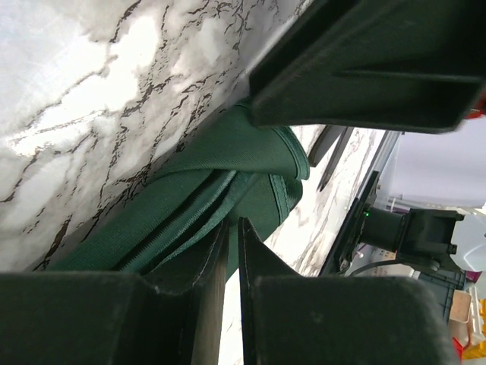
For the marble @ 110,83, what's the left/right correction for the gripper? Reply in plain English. Something like 3.5 cm to the left.
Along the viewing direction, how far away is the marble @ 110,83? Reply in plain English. About 9.1 cm from the camera.
